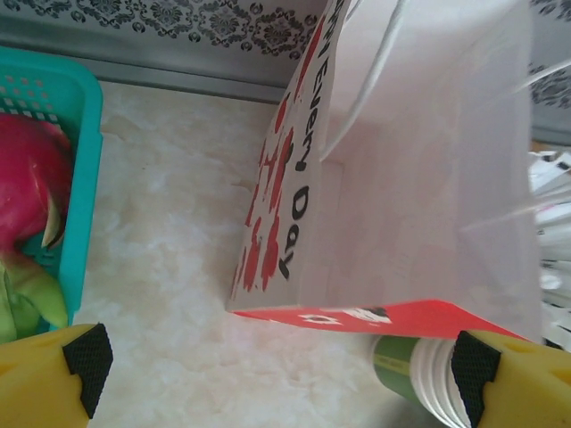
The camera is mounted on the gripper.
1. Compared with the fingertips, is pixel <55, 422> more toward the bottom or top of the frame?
bottom
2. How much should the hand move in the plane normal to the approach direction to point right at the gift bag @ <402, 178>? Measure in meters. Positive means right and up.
[+0.103, -0.030]
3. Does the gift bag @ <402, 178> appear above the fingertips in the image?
yes
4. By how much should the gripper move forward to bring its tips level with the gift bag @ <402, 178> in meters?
0.215
